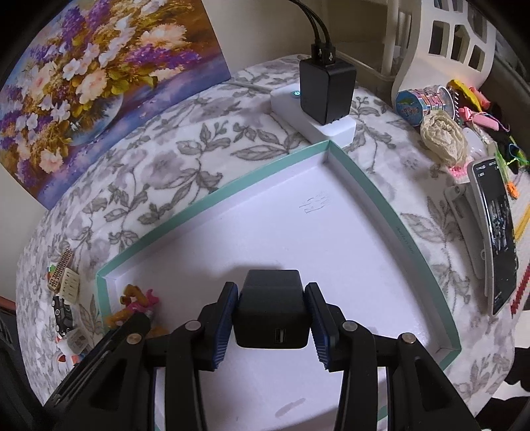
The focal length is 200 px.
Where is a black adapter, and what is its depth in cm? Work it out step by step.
Position in the image: (271, 316)
Opposite edges: (235, 308), (306, 309)
Apparent span = sqrt((306 - 235)^2 + (309 - 308)^2) = 71 px
True span: about 3.5 cm
Depth = focal length * true span / apparent span = 200 * 3.5 / 71 = 9.9 cm
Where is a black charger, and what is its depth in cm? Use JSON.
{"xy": [328, 78], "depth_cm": 12.6}
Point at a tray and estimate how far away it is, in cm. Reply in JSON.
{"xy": [310, 213], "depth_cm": 17.9}
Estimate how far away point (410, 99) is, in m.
0.178
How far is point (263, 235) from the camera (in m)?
0.179
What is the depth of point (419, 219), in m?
0.161
